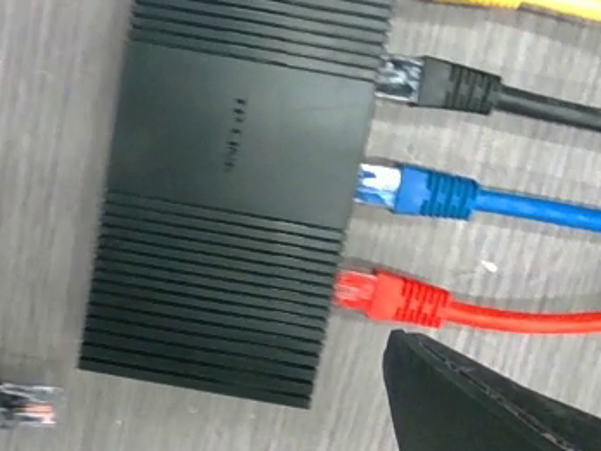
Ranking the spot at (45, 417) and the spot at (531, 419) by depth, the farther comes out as the spot at (45, 417).
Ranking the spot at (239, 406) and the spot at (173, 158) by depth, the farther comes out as the spot at (239, 406).
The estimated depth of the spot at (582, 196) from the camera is 23.3 cm.
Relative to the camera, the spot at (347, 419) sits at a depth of 23.6 cm.
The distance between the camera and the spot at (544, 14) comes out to 22.4 cm.
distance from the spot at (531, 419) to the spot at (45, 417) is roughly 15.3 cm
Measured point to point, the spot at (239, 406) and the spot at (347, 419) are 3.4 cm apart.
